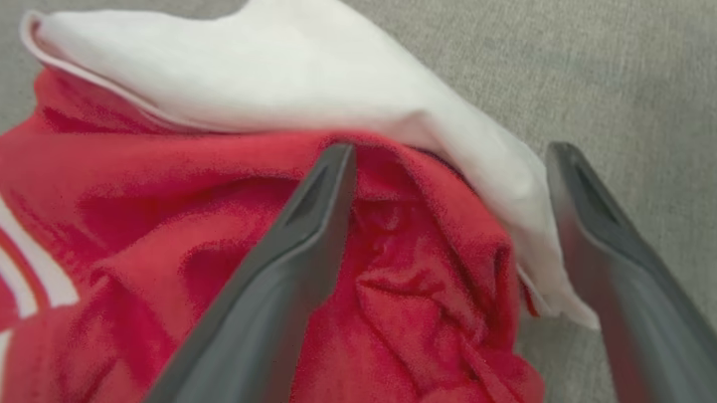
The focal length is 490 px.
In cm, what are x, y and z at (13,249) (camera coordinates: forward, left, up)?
(14.4, 9.1, -1.2)

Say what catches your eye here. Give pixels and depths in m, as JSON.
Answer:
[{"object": "white sleeve", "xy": [273, 55], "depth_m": 0.134}]

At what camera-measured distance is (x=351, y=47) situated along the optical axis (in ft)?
0.43

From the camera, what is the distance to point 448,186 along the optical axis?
4.49 inches

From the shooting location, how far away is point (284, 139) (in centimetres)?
12.1

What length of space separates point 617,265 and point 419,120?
0.06 m

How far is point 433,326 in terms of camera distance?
0.12m

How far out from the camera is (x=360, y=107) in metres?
0.12

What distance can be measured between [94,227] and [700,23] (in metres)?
0.28

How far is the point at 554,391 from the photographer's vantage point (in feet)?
0.47

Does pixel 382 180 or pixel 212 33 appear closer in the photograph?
pixel 382 180

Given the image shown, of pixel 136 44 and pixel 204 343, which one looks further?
pixel 136 44

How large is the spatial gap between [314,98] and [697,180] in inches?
6.20

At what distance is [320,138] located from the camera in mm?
119

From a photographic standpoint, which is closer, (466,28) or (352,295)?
(352,295)

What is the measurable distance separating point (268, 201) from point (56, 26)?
0.248 feet

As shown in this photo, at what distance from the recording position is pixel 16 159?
0.15 meters

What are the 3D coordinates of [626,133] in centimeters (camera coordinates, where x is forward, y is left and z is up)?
(18.7, -11.1, 2.7)
